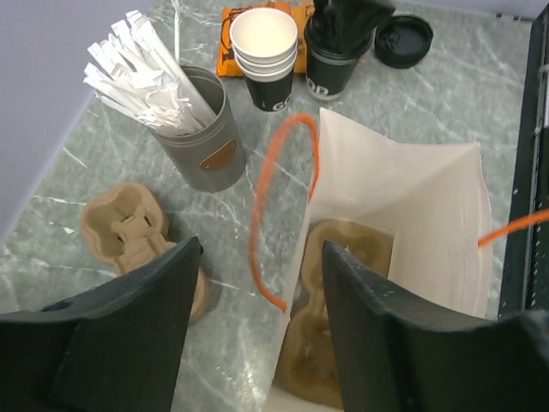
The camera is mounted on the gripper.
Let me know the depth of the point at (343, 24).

379 mm

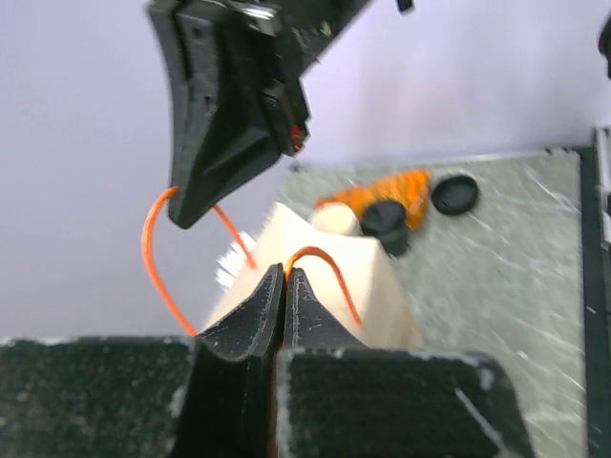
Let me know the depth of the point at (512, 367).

552 mm

